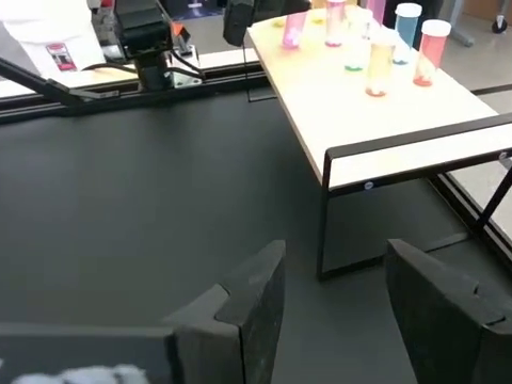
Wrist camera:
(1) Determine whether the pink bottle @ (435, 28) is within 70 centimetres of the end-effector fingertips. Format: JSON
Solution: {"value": true}
